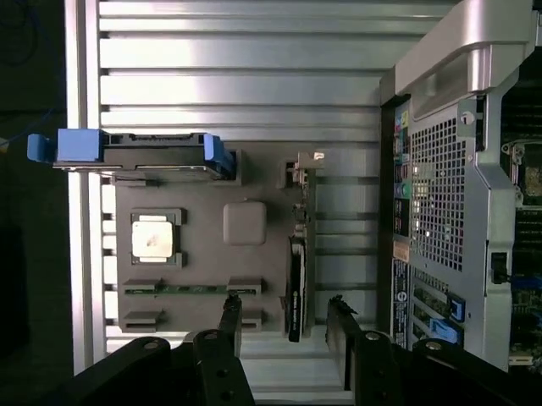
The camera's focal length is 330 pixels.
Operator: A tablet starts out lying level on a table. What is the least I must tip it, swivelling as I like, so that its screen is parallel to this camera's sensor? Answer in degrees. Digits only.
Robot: 2
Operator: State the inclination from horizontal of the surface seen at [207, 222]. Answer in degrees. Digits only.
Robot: 1
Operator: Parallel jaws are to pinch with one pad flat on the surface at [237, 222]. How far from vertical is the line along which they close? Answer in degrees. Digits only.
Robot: 2
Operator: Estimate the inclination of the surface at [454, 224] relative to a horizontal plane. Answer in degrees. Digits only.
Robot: 90
